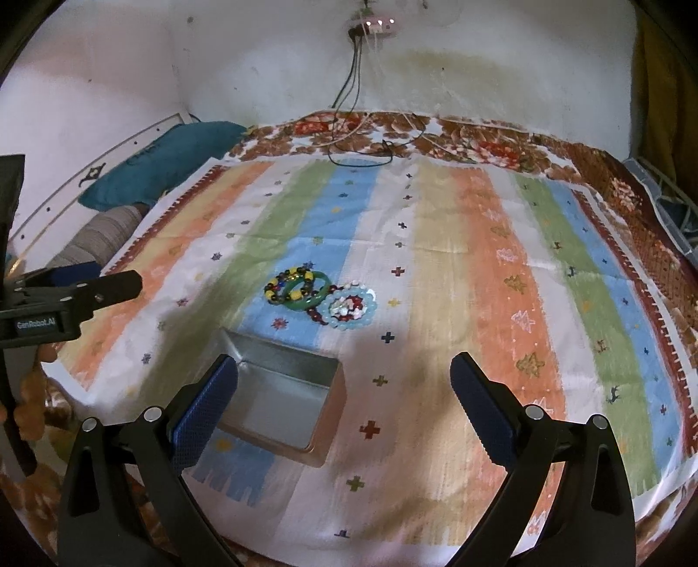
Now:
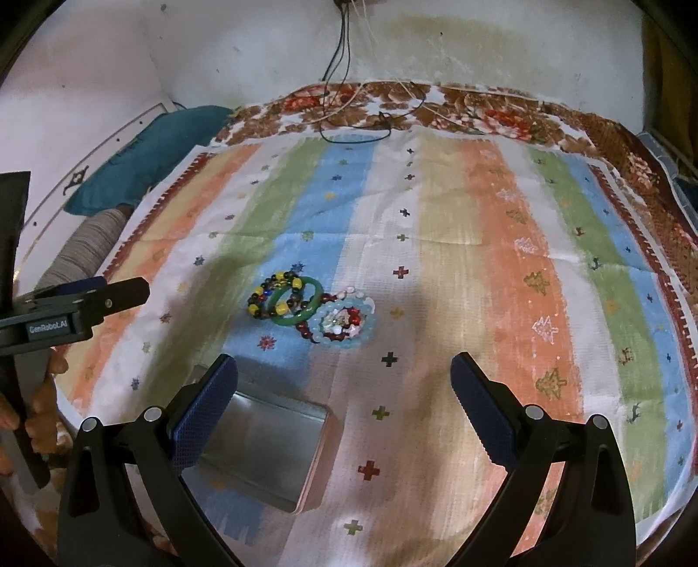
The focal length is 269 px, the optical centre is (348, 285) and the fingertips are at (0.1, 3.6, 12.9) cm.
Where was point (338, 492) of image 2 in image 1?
[342, 449]
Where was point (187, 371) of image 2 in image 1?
[202, 347]
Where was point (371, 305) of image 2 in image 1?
[372, 295]
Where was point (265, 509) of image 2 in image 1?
[270, 468]
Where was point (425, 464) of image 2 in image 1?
[420, 424]
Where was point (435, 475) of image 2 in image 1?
[430, 434]
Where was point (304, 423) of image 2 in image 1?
[312, 388]
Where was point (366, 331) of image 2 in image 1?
[368, 314]
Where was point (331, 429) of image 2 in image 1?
[336, 394]
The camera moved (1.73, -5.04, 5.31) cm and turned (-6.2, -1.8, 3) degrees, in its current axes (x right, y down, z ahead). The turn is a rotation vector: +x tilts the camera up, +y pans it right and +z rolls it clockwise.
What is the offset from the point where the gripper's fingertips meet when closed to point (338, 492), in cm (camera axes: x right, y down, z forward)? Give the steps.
Match in image 1: (342, 449)
Lens distortion: too large to triangulate
Estimated depth: about 18.8 cm
Right of the camera: about -0.8 cm
Down from the camera: about 18.5 cm
From the fingertips = (right, down, depth) - fingertips = (-0.8, 18.5, 18.8) - (0.1, 3.6, 12.9) = (-0.9, 14.9, 5.9) cm
Between the fingers? no
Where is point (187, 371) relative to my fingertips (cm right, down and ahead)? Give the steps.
Match in image 1: (202, 347)
Lens distortion: too large to triangulate
Estimated depth: about 27.9 cm
Right of the camera: about -20.0 cm
Down from the camera: about 10.8 cm
From the fingertips = (right, down, depth) - fingertips = (-20.0, 10.8, 27.9) - (0.1, 3.6, 12.9) = (-20.1, 7.2, 15.0) cm
Between the fingers? no
